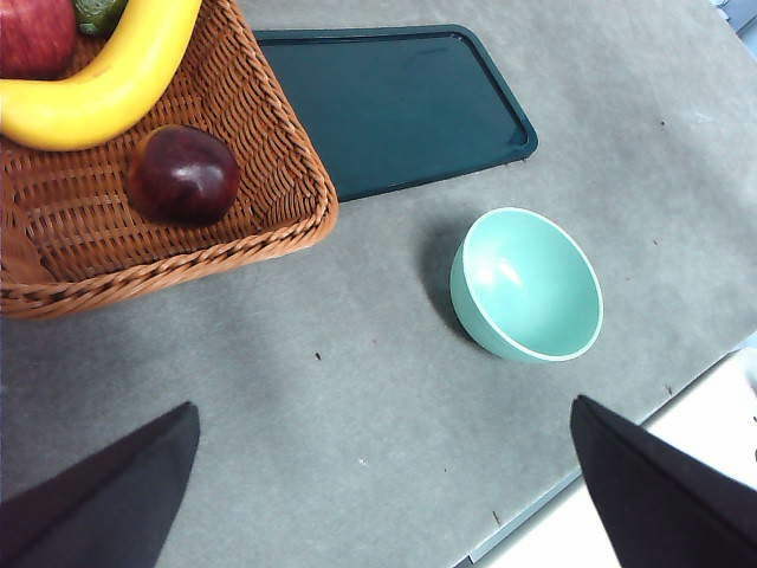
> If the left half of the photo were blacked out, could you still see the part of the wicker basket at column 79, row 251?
no
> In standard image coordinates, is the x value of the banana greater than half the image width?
no
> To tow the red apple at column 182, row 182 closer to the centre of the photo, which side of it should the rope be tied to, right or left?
right
